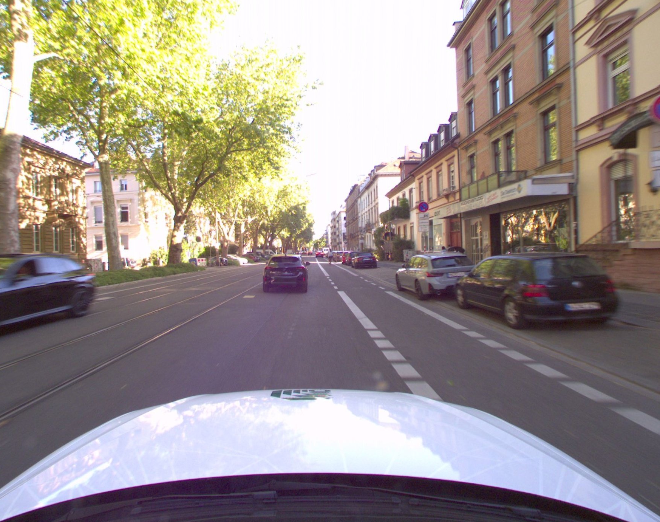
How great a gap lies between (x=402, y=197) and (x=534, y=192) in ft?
86.4

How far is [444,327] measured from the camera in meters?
7.58

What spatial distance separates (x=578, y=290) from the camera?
684 centimetres

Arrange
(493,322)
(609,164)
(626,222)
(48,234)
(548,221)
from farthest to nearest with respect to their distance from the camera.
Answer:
(48,234)
(548,221)
(609,164)
(626,222)
(493,322)

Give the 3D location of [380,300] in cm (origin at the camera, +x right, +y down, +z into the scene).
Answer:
(149, 120, 1165)

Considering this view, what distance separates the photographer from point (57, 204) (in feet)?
93.8

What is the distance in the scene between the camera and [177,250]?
101 ft

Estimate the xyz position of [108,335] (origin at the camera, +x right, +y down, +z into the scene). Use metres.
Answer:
(-4.05, 1.34, 6.35)

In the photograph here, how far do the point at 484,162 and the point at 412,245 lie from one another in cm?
1563

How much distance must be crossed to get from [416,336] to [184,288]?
11.6 metres

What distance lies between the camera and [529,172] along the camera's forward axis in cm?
1732

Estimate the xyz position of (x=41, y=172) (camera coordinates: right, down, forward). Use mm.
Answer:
(-23608, -7106, 27569)

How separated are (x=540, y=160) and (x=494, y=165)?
13.5 ft

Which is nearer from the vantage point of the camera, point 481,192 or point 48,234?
point 481,192

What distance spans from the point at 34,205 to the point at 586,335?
3482 centimetres

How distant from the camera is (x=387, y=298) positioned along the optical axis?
39.3 feet

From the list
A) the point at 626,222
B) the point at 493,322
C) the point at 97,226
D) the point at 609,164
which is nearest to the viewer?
the point at 493,322

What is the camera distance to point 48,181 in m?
28.3

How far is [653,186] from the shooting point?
6975 mm

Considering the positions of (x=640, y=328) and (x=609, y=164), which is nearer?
(x=640, y=328)

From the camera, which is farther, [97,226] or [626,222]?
[97,226]

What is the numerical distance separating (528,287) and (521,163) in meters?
13.1

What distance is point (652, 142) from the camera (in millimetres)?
7004
